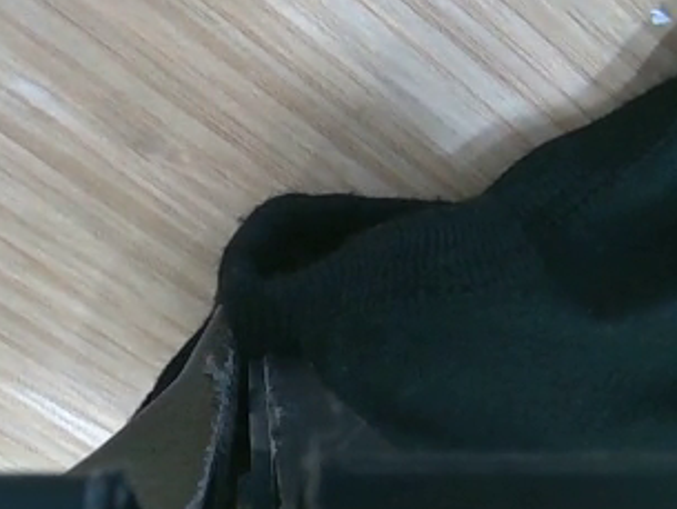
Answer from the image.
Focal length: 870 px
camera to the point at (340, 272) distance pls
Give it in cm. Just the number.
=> 15.9
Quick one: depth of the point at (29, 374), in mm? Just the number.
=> 170
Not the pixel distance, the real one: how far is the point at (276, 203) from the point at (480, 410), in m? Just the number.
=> 0.059
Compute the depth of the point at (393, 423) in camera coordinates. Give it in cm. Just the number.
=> 17.7
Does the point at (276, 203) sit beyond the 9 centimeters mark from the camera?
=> yep
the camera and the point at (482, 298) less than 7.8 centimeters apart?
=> nope
